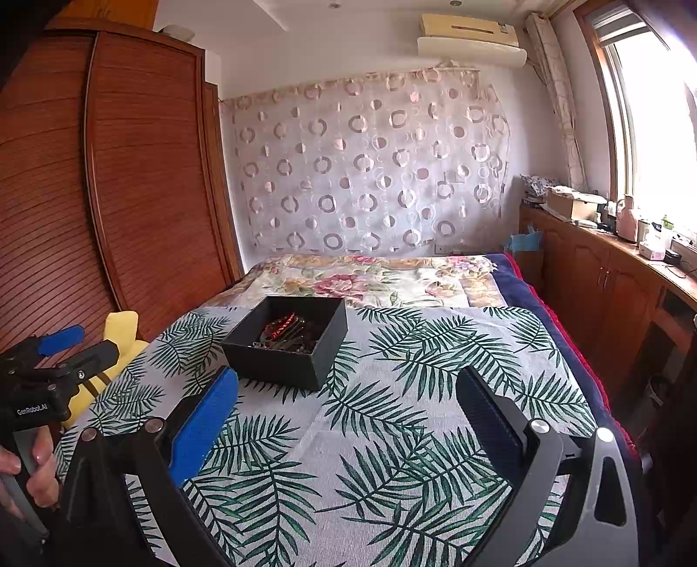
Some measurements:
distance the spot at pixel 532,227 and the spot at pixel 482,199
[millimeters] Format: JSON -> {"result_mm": 463}
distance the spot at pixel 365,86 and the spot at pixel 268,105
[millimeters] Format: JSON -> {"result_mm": 823}
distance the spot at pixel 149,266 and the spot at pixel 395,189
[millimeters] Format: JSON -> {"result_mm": 1762}
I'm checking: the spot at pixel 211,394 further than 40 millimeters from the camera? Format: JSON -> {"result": true}
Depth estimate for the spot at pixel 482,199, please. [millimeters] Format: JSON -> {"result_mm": 1840}
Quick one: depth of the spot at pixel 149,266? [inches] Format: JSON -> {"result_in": 34.5}
